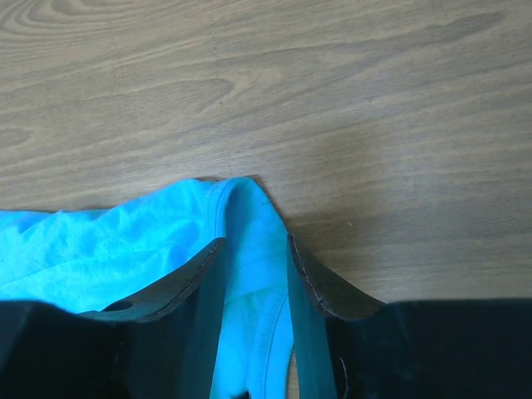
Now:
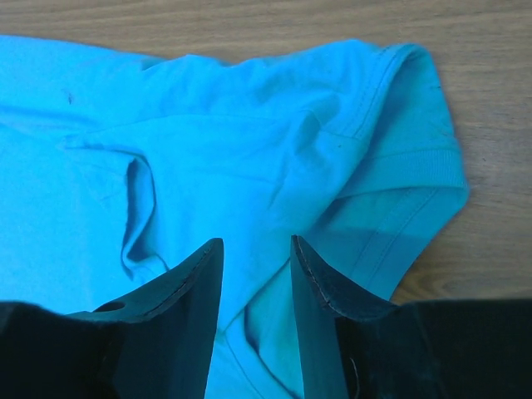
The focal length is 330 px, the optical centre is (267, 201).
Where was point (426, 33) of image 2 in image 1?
[248, 161]
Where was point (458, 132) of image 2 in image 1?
[294, 232]
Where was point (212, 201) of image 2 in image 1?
hidden
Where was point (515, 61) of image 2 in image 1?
[315, 173]
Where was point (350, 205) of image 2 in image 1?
[230, 310]
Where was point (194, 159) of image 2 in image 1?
[90, 297]
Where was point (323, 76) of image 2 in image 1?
[177, 211]
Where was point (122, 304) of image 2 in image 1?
on the gripper
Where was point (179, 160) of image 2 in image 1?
[76, 301]
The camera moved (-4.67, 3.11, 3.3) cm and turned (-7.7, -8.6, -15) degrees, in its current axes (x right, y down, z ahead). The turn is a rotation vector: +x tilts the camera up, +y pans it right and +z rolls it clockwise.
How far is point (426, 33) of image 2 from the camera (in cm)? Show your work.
Same point in image 1: (248, 161)
Lens distortion: small
Corrected for the turn = (248, 161) rotated by (7.7, 8.6, 15) degrees = (315, 118)
Shift in x = 315 - 426 = -111 px
Pixels from centre = 315 - 267 = 48 px
Depth = (focal length × move right - pixels from centre × move ahead) / shift = (330 × (-4.67) - 48 × 3.3) / (-111) = (-1541.1 - 158.4) / (-111) = -1699.5 / (-111) = 15.3 cm
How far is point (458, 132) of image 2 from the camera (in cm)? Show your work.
Same point in image 1: (294, 232)
Lens distortion: small
Corrected for the turn = (294, 232) rotated by (7.7, 8.6, 15) degrees = (341, 201)
Shift in x = 341 - 458 = -117 px
Pixels from centre = 341 - 267 = 74 px
Depth = (focal length × move right - pixels from centre × move ahead) / shift = (330 × (-4.67) - 74 × 3.3) / (-117) = (-1541.1 - 244.2) / (-117) = -1785.3 / (-117) = 15.3 cm
